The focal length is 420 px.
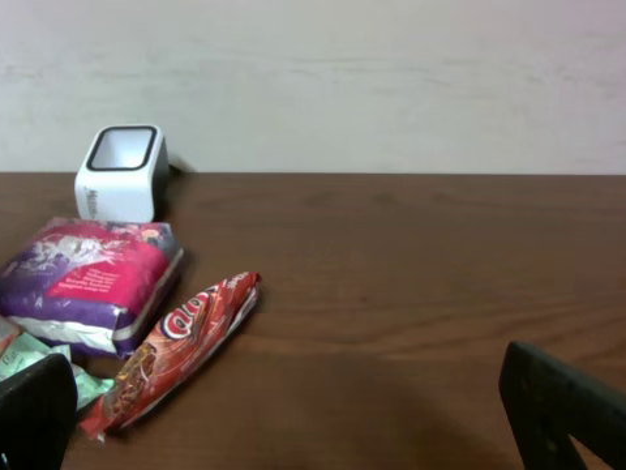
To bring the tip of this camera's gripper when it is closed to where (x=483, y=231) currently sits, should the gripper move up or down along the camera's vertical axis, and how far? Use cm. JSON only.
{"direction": "up", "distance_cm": 3.8}

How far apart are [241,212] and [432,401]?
30.7cm

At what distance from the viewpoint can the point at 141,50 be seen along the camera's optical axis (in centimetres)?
52.3

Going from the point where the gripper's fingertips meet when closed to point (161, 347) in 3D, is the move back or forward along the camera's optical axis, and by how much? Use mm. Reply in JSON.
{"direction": "forward", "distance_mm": 180}

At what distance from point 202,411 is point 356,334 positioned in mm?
130

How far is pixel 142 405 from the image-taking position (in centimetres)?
25.2

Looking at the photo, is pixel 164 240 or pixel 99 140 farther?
pixel 99 140

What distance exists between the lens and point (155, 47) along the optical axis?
52.1cm

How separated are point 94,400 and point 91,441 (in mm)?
25

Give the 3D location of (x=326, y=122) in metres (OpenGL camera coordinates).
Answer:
(0.017, 0.152, -0.573)

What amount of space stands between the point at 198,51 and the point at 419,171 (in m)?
0.338

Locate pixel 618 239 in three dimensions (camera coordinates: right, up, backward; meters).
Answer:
(0.320, -0.005, -0.469)

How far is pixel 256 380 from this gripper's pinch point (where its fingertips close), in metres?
0.216

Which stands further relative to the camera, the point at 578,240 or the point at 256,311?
the point at 578,240

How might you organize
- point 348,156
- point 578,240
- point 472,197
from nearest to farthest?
1. point 578,240
2. point 472,197
3. point 348,156

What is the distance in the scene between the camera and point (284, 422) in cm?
27.0

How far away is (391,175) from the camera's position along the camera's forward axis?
60.8 centimetres

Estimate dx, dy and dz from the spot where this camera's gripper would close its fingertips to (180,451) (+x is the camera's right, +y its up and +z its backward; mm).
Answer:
(-73, -97, -156)

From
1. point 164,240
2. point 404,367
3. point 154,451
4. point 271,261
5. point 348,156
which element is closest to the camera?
point 154,451

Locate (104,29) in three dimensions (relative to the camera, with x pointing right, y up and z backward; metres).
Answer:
(-0.263, 0.260, -0.510)

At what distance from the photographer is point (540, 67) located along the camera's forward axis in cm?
54.0

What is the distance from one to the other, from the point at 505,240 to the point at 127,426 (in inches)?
15.56

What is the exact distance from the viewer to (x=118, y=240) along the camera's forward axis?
1.113 ft

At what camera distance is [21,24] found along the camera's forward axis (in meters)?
0.505

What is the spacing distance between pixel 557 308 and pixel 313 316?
0.205 m

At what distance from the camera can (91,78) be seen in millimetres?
541

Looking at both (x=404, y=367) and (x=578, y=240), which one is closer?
(x=404, y=367)
